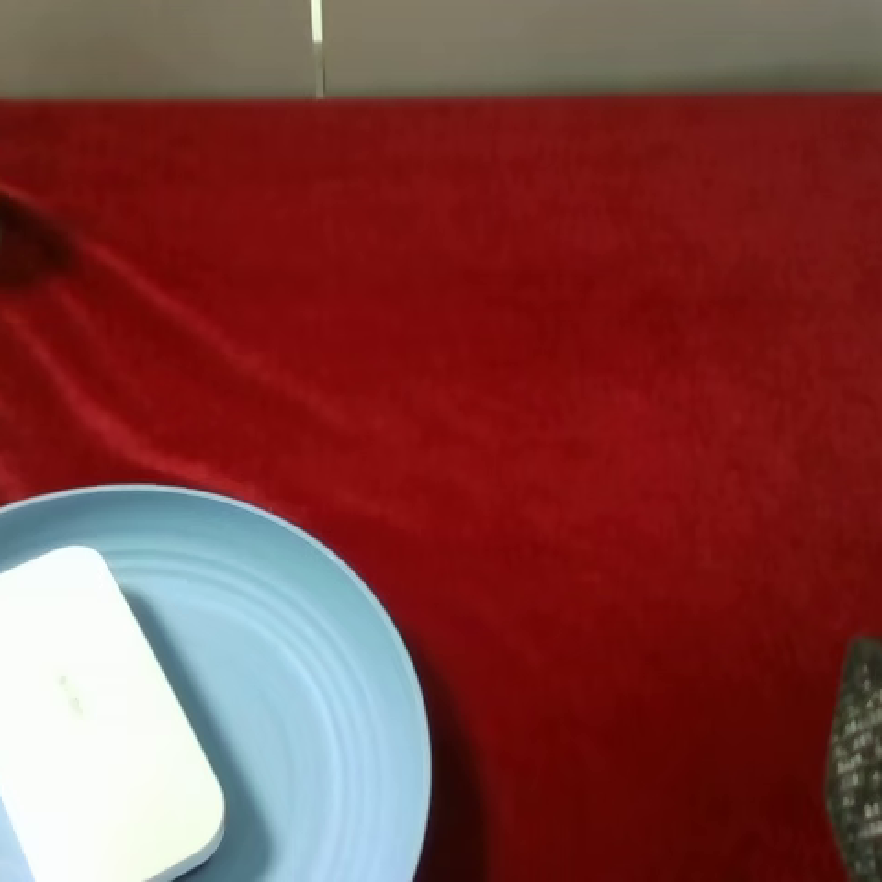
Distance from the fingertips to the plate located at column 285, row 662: 292 millimeters.
